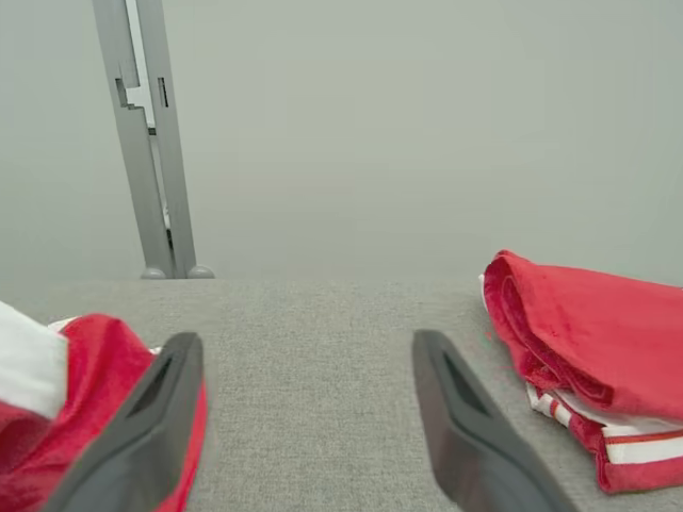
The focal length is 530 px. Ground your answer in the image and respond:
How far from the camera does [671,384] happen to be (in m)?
0.27

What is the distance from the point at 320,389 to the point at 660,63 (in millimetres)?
654

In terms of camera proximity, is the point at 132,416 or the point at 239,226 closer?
the point at 132,416

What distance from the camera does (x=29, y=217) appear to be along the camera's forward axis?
732mm

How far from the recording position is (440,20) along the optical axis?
0.67 meters

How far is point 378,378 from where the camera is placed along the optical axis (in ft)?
1.04

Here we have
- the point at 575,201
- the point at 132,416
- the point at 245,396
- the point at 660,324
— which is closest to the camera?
the point at 132,416

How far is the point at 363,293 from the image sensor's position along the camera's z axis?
43.1 cm

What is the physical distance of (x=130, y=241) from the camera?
2.490 feet

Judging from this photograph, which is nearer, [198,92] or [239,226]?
[198,92]

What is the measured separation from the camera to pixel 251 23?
0.66 meters

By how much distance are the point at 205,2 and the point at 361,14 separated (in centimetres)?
18.9

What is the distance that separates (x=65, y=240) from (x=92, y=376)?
0.59 meters

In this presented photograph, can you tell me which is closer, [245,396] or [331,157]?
[245,396]

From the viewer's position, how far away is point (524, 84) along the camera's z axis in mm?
708

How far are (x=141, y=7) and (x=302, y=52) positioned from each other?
0.20 metres

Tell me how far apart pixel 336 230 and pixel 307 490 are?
555mm

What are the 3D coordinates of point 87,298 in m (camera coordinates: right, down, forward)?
(-0.205, 0.034, 0.405)

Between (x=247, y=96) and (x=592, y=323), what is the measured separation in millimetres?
517

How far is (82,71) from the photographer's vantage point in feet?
2.17

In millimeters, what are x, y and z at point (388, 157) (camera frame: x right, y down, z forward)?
(61, -132, 734)

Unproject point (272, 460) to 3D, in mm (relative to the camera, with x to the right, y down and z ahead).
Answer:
(-34, 102, 252)

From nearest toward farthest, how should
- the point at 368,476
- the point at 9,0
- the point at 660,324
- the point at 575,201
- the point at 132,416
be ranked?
the point at 132,416, the point at 368,476, the point at 660,324, the point at 9,0, the point at 575,201
